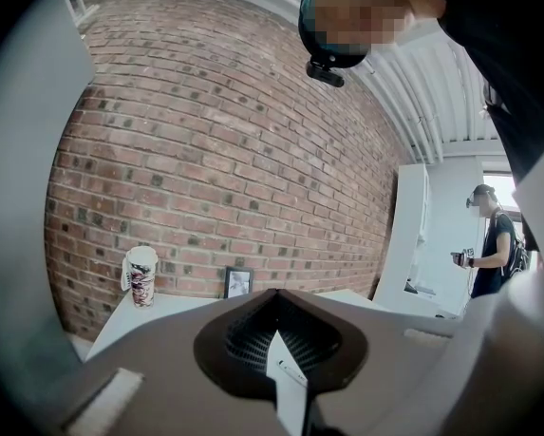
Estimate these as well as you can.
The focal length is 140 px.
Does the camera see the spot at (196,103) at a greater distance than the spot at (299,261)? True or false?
False.

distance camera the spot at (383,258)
45.8 in, roughly.

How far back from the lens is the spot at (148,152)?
14.3 in.

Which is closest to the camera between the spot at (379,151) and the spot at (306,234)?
The spot at (306,234) is nearer.

